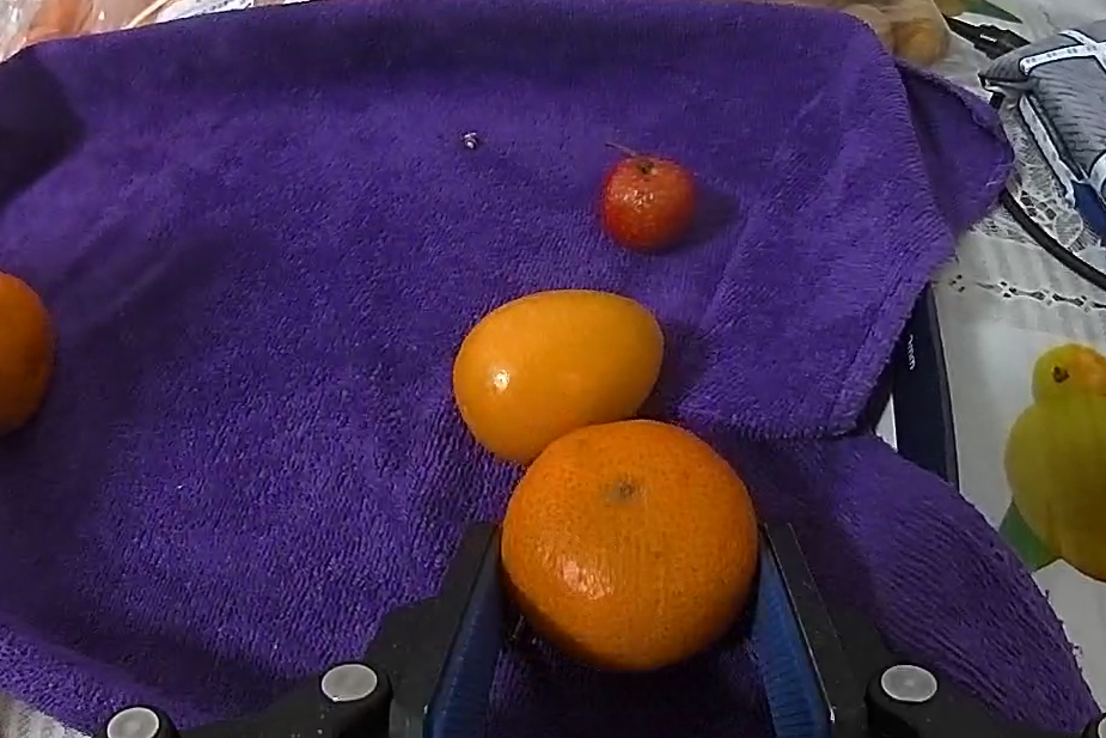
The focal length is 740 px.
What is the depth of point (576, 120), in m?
0.206
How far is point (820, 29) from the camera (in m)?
0.186
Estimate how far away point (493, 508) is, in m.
0.138
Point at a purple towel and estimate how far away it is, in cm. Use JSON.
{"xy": [266, 219], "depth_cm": 19.0}
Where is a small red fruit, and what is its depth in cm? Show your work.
Position in the image: (645, 191)
Opposite edges: (600, 196), (693, 210)
Apparent size = √((693 - 600)² + (210 - 196)²) = 94 px
Real size ≈ 2.2 cm
Distance from the camera = focal length × real size / apparent size = 740 × 2.2 / 94 = 17.3 cm
